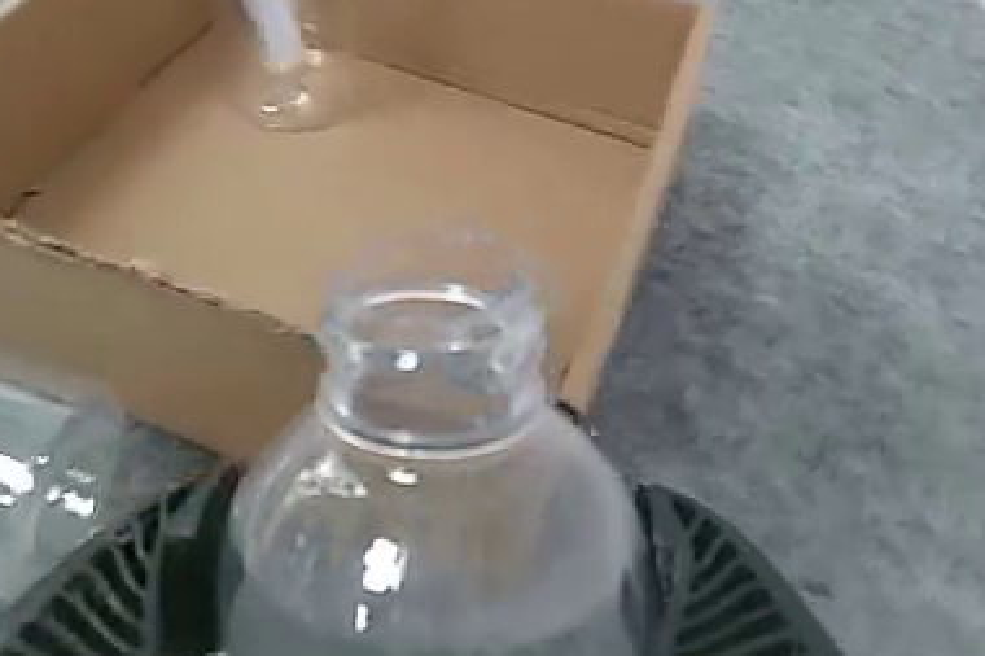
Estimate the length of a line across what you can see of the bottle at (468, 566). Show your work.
Actual size ≈ 4.1 cm
Edges: (224, 566), (641, 566)
Apparent size = 641 - 224 = 417 px
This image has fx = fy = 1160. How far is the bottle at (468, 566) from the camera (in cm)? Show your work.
Distance from the camera = focal length * actual size / apparent size = 1160 * 4.1 / 417 = 11.4 cm
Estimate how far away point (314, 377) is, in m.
0.216
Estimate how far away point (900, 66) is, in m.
0.386
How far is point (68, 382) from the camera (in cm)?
24.3
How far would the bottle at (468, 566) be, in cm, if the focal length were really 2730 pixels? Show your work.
Distance from the camera = focal length * actual size / apparent size = 2730 * 4.1 / 417 = 26.8 cm
